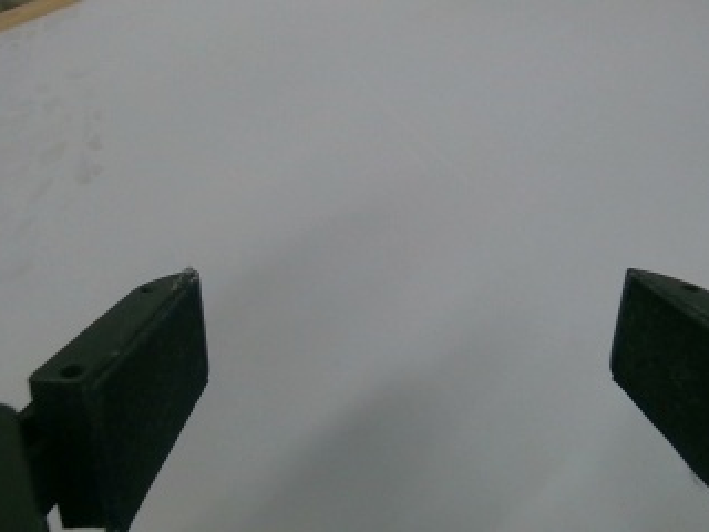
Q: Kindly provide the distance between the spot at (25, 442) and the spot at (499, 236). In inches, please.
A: It's about 6.1 in.
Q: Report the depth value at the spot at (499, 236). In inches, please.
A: Roughly 7.0 in from the viewpoint.
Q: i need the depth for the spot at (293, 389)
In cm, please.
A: That's 15.3 cm.
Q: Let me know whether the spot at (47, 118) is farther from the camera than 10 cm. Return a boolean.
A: True
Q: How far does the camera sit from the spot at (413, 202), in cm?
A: 19.2 cm or so.
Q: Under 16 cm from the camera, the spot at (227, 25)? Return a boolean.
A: False
